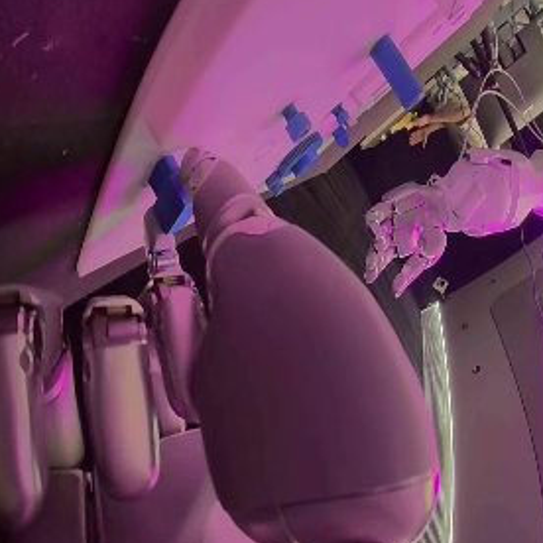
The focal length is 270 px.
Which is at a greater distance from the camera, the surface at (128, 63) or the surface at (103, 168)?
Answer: The surface at (103, 168), by depth.
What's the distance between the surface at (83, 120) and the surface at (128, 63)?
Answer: The distance is about 0.8 in.
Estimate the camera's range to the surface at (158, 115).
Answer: It's about 3.2 in away.
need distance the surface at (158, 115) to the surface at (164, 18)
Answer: About 1.1 in.
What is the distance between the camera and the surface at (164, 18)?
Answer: The camera is 2.2 in from the surface at (164, 18).
